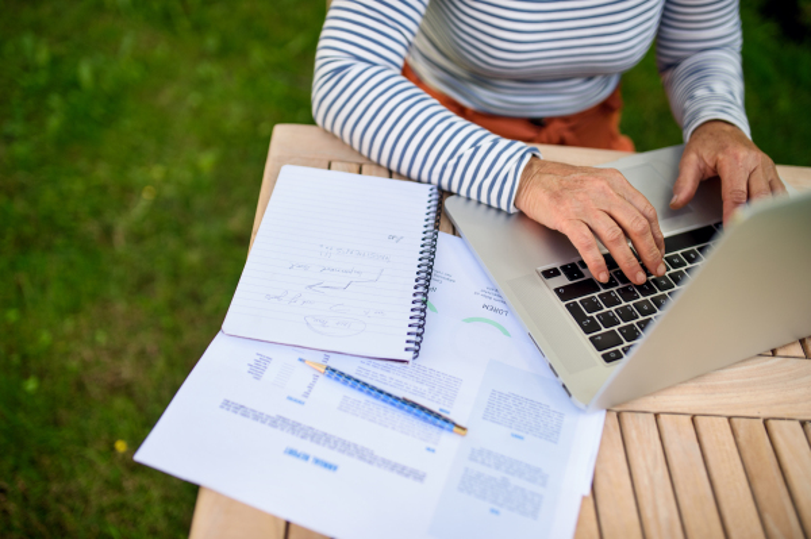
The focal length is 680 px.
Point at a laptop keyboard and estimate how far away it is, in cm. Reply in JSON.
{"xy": [623, 297], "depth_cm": 57.7}
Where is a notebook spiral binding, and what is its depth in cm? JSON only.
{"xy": [425, 273], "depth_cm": 58.0}
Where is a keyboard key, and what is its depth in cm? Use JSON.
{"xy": [577, 289], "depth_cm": 57.9}
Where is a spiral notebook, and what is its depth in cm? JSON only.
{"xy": [339, 265], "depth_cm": 58.0}
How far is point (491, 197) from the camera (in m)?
0.632
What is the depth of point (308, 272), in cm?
57.4
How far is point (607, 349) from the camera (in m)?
0.540
